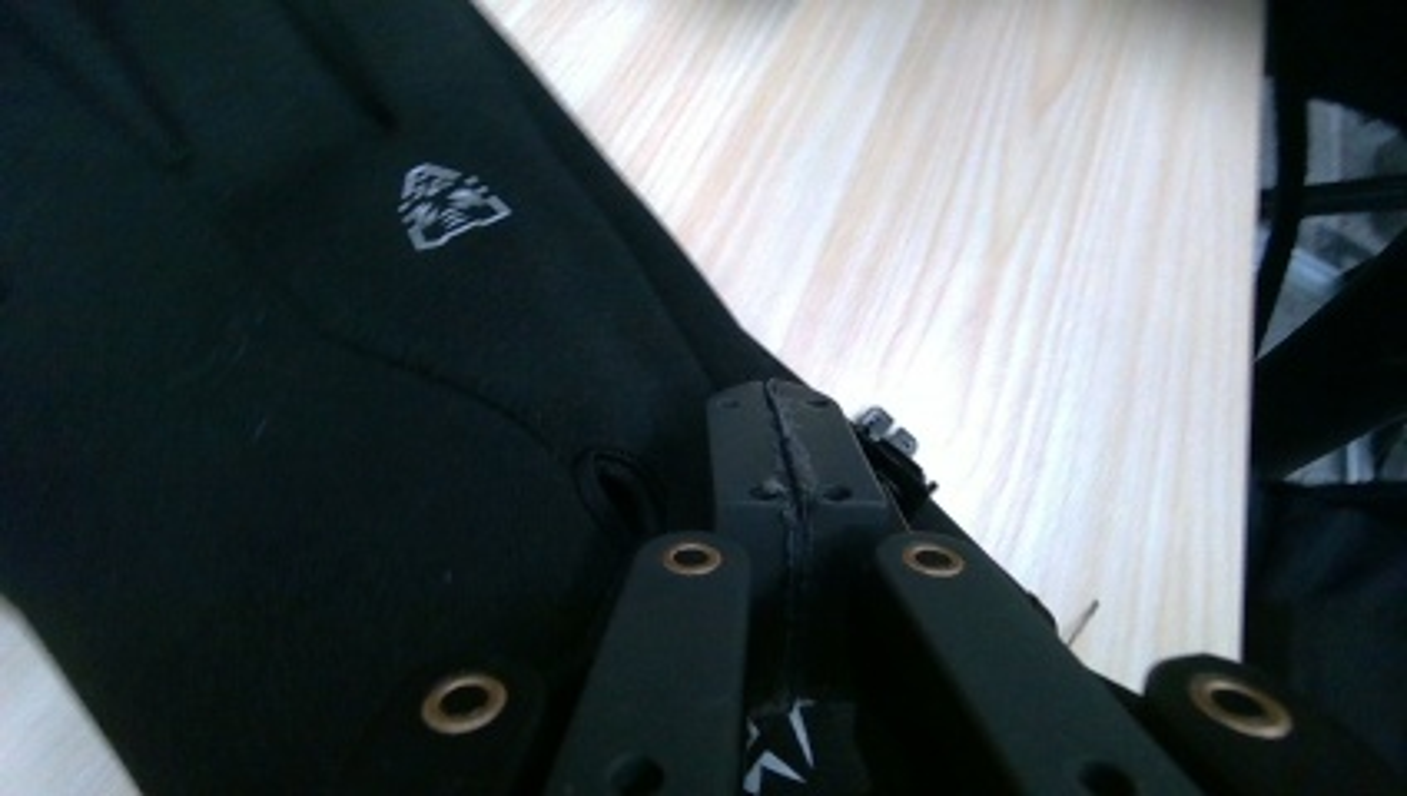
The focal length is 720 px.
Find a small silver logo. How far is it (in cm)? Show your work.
Location: (449, 203)
Edge pixels: (403, 217), (482, 182)
Size in the image = sqrt((482 - 403)^2 + (217 - 182)^2) = 86 px
True size ≈ 1.5 cm
Depth = focal length * true size / size in the image = 720 * 1.5 / 86 = 12.6 cm
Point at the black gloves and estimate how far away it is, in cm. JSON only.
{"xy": [247, 333], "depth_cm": 9.9}
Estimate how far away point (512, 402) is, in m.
0.11
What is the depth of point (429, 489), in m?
0.10
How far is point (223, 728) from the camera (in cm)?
8.1
